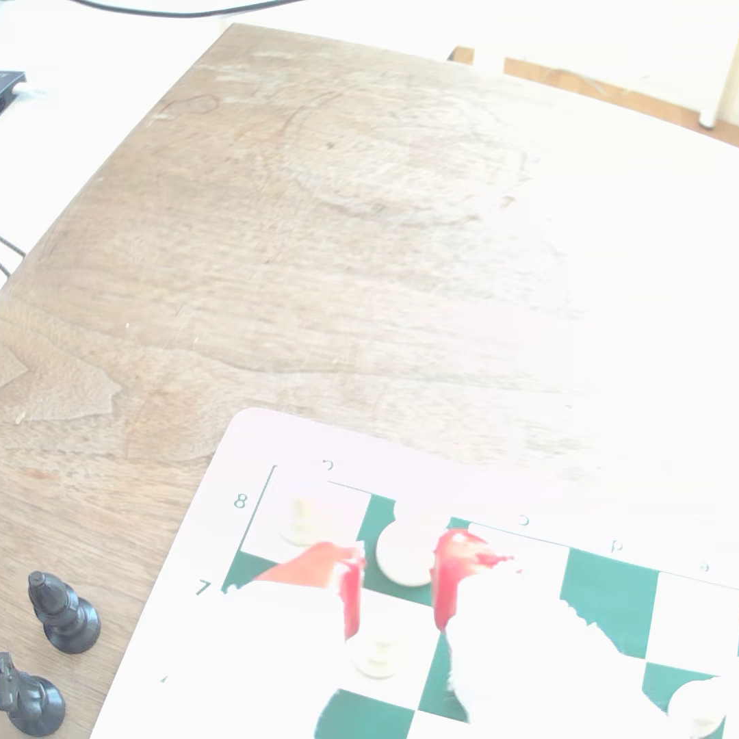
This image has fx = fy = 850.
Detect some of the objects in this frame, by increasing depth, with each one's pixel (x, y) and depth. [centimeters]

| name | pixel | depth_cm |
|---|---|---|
| black chess piece | [70, 623] | 25.0 |
| white chess piece | [376, 652] | 27.1 |
| white chess piece | [404, 550] | 29.1 |
| white chess piece | [309, 518] | 30.1 |

